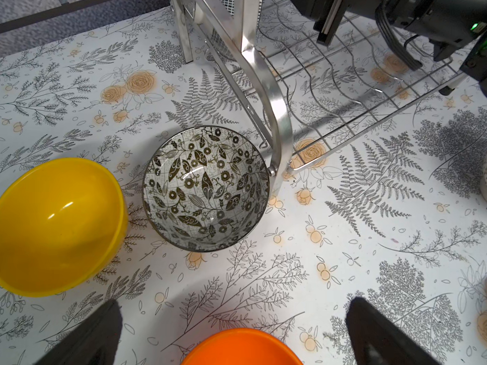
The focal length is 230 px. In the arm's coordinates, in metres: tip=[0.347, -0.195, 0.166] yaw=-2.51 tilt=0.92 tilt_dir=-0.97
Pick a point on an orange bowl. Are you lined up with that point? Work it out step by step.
Orange bowl: pixel (240, 357)
Where the gripper would land if lowered vertically: (227, 302)
Error right in the image: about 0.011 m
Error up in the image: about -0.038 m
Image right, in the arm's axes = (cos(yaw), sin(yaw)) = (cos(-2.51), sin(-2.51)) = (-0.807, -0.590)
Image up, in the arm's axes = (-sin(yaw), cos(yaw)) = (0.590, -0.807)
Move = error right * image right + error up * image up = 0.011 * (-0.807, -0.590) + (-0.038) * (0.590, -0.807) = (-0.031, 0.024) m
Goal = tip + move = (0.347, -0.195) + (-0.031, 0.024) = (0.316, -0.171) m
Distance to move = sqrt((-0.031)^2 + 0.024^2) = 0.039 m
Lined up (within 0.02 m)? 0.039 >= 0.02, so no
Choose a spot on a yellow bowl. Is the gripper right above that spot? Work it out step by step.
Yellow bowl: pixel (56, 226)
Where the gripper would land if lowered vertically: (227, 302)
Error right in the image: about -0.173 m
Error up in the image: about 0.066 m
Image right, in the arm's axes = (cos(yaw), sin(yaw)) = (cos(-2.51), sin(-2.51)) = (-0.807, -0.590)
Image up, in the arm's axes = (-sin(yaw), cos(yaw)) = (0.590, -0.807)
Move = error right * image right + error up * image up = -0.173 * (-0.807, -0.590) + 0.066 * (0.590, -0.807) = (0.179, 0.049) m
Goal = tip + move = (0.347, -0.195) + (0.179, 0.049) = (0.526, -0.146) m
Distance to move = sqrt(0.179^2 + 0.049^2) = 0.186 m
Lined up (within 0.02 m)? 0.186 >= 0.02, so no
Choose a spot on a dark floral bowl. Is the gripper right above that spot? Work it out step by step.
Dark floral bowl: pixel (206, 184)
Where the gripper would land if lowered vertically: (227, 302)
Error right in the image: about -0.025 m
Error up in the image: about 0.114 m
Image right, in the arm's axes = (cos(yaw), sin(yaw)) = (cos(-2.51), sin(-2.51)) = (-0.807, -0.590)
Image up, in the arm's axes = (-sin(yaw), cos(yaw)) = (0.590, -0.807)
Move = error right * image right + error up * image up = -0.025 * (-0.807, -0.590) + 0.114 * (0.590, -0.807) = (0.087, -0.077) m
Goal = tip + move = (0.347, -0.195) + (0.087, -0.077) = (0.434, -0.272) m
Distance to move = sqrt(0.087^2 + (-0.077)^2) = 0.116 m
Lined up (within 0.02 m)? 0.116 >= 0.02, so no
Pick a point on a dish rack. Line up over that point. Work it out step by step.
Dish rack: pixel (316, 95)
Where the gripper would land if lowered vertically: (227, 302)
Error right in the image: about 0.128 m
Error up in the image: about 0.248 m
Image right, in the arm's axes = (cos(yaw), sin(yaw)) = (cos(-2.51), sin(-2.51)) = (-0.807, -0.590)
Image up, in the arm's axes = (-sin(yaw), cos(yaw)) = (0.590, -0.807)
Move = error right * image right + error up * image up = 0.128 * (-0.807, -0.590) + 0.248 * (0.590, -0.807) = (0.043, -0.276) m
Goal = tip + move = (0.347, -0.195) + (0.043, -0.276) = (0.390, -0.471) m
Distance to move = sqrt(0.043^2 + (-0.276)^2) = 0.279 m
Already lined up (within 0.02 m)? 0.279 >= 0.02, so no
